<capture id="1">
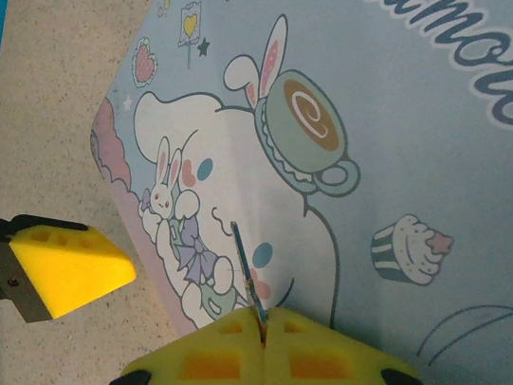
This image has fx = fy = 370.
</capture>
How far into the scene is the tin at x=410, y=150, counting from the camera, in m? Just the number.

0.077

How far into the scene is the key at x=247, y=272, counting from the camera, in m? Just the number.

0.097

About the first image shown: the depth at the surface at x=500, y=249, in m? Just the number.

0.066

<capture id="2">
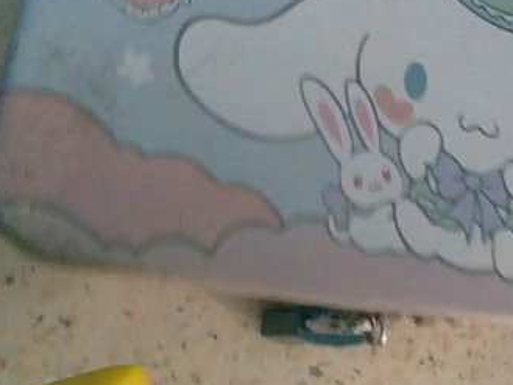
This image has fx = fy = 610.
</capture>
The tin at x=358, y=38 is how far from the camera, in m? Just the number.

0.117

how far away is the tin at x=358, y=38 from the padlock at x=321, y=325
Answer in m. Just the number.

0.077

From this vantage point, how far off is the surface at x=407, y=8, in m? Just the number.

0.122

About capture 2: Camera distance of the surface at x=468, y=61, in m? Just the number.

0.126

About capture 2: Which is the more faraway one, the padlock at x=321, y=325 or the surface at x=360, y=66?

padlock at x=321, y=325

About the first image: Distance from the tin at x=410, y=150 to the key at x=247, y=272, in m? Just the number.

0.050

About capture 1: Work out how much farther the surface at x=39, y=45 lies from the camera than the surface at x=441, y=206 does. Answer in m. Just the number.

0.343

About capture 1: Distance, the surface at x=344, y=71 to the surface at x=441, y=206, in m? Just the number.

0.038

